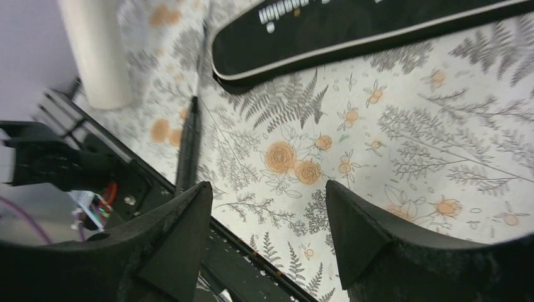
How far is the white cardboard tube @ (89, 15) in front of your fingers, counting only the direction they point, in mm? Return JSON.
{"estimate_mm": 281}
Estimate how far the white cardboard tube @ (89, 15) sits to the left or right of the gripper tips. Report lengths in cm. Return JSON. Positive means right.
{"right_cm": -23.4}
